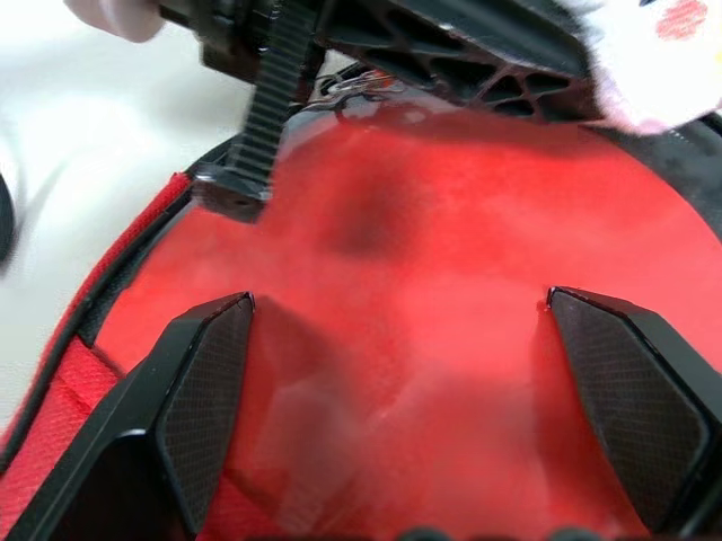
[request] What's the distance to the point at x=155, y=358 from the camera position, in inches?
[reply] That's 2.7 in.
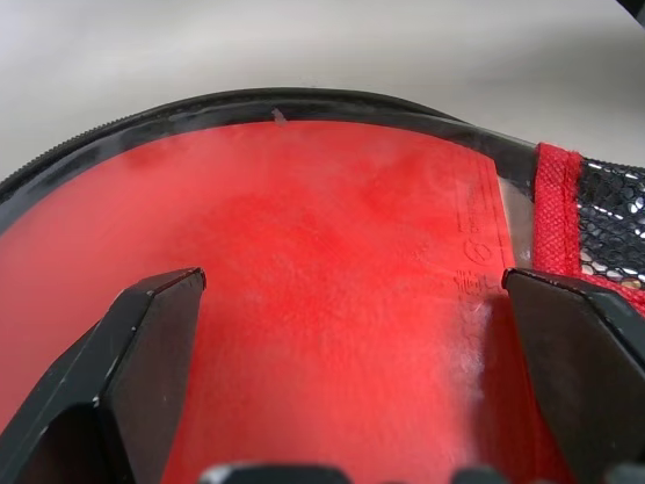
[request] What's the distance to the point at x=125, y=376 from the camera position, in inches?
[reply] That's 2.5 in.
